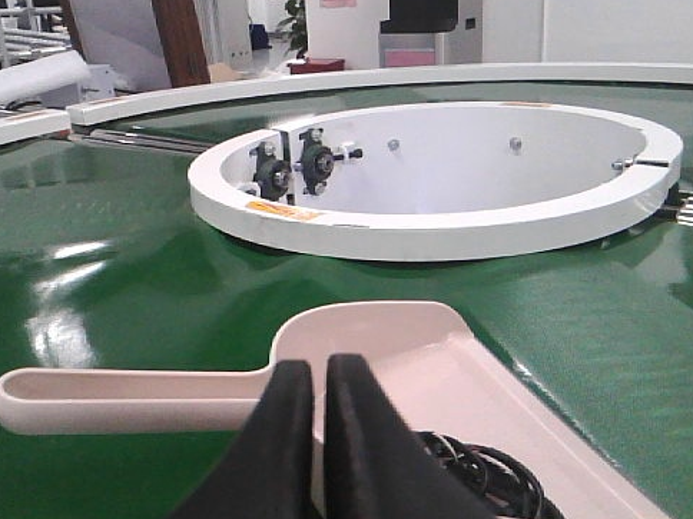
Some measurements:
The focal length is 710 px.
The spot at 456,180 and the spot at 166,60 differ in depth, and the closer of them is the spot at 456,180.
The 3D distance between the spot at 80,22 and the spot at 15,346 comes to 1.9 m.
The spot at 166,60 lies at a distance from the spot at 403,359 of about 1.7 m.
